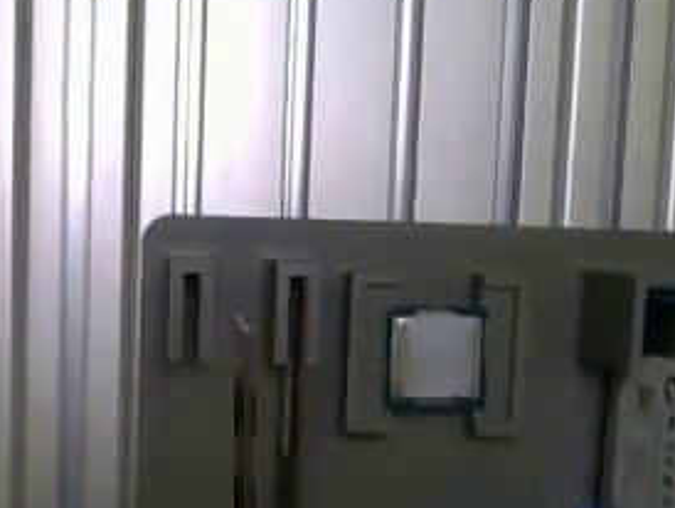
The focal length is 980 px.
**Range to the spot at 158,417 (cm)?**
Around 34.0 centimeters

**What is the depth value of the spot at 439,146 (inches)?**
Around 14.5 inches

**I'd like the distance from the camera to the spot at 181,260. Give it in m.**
Around 0.322 meters

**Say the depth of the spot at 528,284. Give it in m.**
Around 0.359 meters

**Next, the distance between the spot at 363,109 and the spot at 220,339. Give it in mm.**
Around 97 millimeters

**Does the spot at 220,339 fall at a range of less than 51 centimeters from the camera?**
Yep

